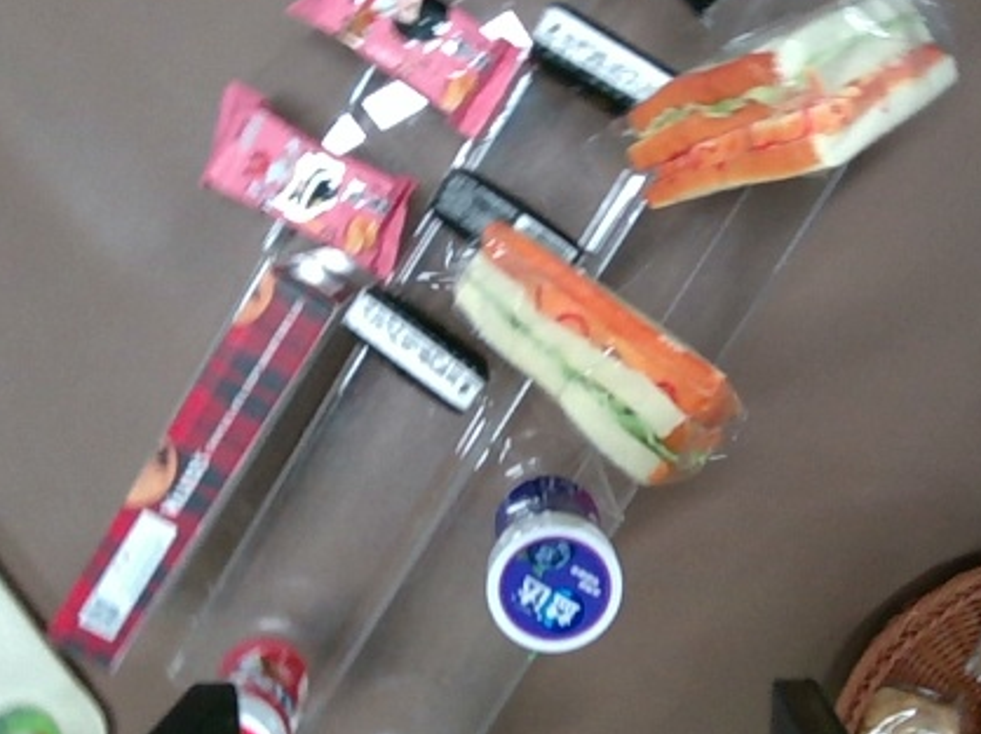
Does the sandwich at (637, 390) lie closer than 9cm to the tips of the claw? no
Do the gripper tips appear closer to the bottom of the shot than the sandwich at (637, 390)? yes
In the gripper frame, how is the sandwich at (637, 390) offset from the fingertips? 3.4cm right / 2.4cm up / 19.9cm forward
